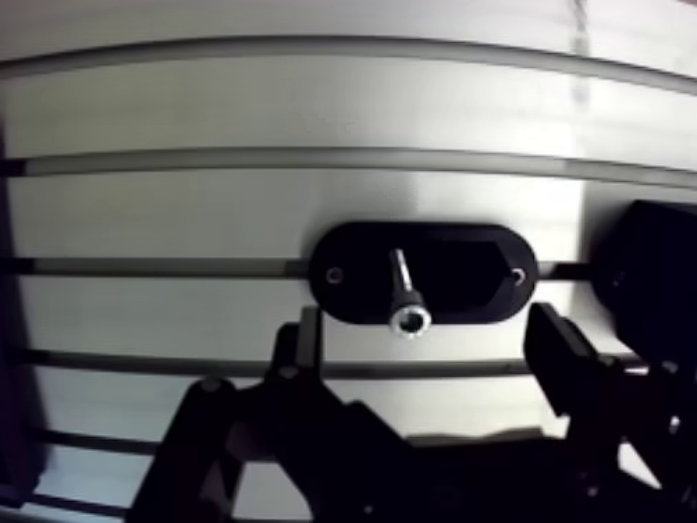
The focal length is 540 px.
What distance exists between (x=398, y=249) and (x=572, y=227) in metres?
0.090

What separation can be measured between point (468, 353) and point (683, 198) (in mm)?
144

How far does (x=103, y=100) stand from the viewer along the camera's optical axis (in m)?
0.218

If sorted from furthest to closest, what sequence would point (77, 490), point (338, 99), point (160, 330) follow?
1. point (77, 490)
2. point (160, 330)
3. point (338, 99)

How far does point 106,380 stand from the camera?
0.817 ft

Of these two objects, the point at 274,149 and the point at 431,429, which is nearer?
the point at 274,149

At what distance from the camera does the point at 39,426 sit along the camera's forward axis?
0.835ft

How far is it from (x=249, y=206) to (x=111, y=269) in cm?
7.7

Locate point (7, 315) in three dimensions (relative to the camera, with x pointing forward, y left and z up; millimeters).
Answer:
(239, 179, -28)

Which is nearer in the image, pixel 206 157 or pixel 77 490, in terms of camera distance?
pixel 206 157

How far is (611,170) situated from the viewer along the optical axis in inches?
9.51

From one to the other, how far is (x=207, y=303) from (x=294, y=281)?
42mm

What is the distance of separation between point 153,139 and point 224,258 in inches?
2.51

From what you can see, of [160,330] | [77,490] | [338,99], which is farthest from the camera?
[77,490]

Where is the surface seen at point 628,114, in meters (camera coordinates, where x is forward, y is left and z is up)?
(0.229, -0.137, 0.072)

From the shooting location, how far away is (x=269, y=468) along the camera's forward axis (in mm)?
264

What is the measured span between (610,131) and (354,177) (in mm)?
127

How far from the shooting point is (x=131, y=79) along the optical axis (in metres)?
0.216

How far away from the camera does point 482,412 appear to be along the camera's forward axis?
261 mm

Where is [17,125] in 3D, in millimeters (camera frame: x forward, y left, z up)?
(217, 160, 67)

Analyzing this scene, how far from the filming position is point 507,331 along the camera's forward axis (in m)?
0.251

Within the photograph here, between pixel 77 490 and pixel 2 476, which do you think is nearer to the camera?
pixel 2 476

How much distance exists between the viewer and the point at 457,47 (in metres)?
0.225
